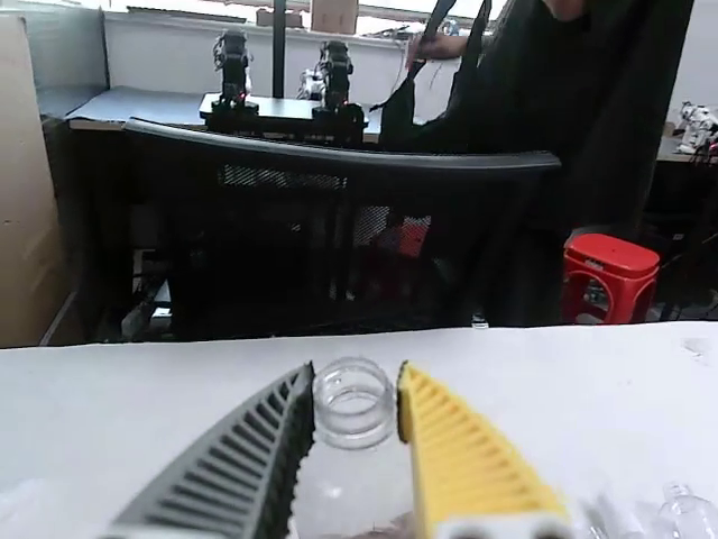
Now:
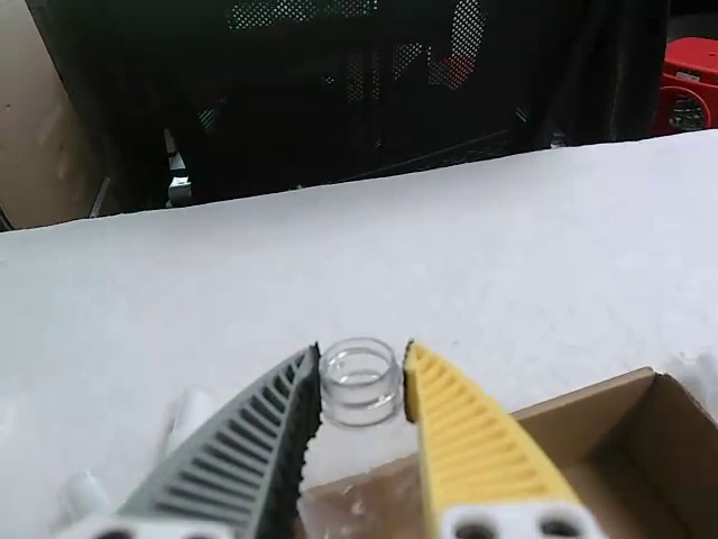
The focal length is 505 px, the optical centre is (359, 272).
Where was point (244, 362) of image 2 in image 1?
hidden
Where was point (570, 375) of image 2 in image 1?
hidden
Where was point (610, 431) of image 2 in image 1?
hidden
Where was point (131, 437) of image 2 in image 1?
hidden
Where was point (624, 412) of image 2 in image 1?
hidden
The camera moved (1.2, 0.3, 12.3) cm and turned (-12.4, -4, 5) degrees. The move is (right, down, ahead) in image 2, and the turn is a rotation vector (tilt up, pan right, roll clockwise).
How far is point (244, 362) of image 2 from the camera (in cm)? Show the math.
Match in image 1: hidden, so can't triangulate
Depth by eye: about 32.5 cm
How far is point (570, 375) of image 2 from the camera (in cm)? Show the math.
Match in image 1: hidden, so can't triangulate
Depth by eye: about 28.9 cm
